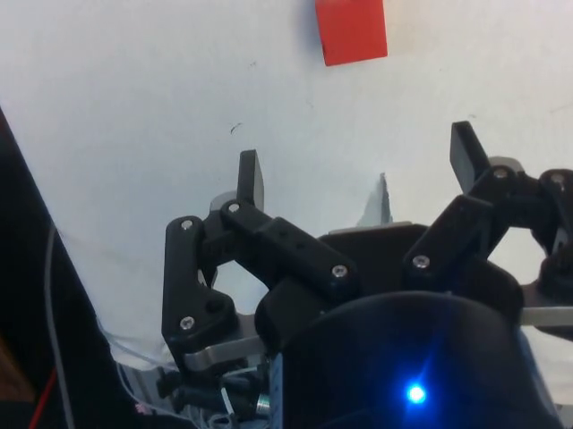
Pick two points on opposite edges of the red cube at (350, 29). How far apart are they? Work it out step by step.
True span ≈ 4.9 cm
Edge pixels: (318, 33), (385, 26)
Span in the image = sqrt((385 - 318)^2 + (33 - 26)^2) = 67 px
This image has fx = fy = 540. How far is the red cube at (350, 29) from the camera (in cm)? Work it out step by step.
Depth = focal length * true span / span in the image = 540 * 4.9 / 67 = 39.5 cm
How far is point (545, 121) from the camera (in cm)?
50.2
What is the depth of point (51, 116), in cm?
54.0
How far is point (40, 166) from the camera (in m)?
0.581
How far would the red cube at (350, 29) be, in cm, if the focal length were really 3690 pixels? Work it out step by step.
Depth = focal length * true span / span in the image = 3690 * 4.9 / 67 = 269.9 cm
